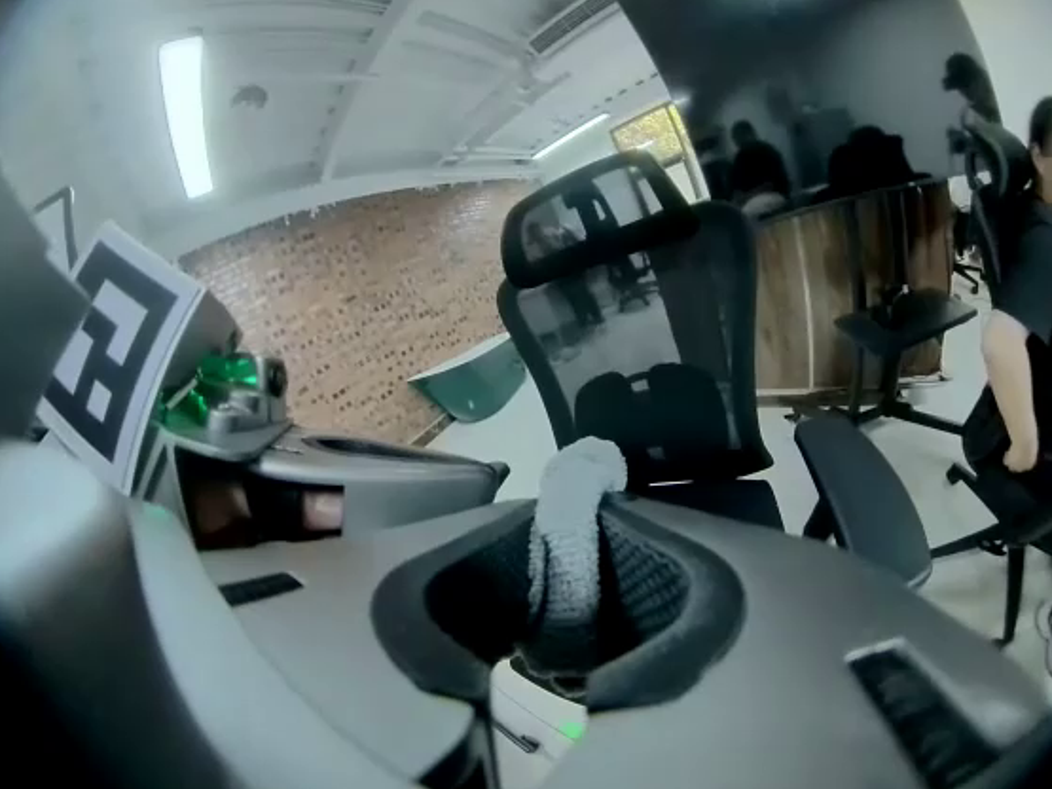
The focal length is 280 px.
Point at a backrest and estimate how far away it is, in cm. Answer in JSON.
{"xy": [628, 293], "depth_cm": 49.0}
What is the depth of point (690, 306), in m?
0.462
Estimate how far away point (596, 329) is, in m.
0.534
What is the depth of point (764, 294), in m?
1.027
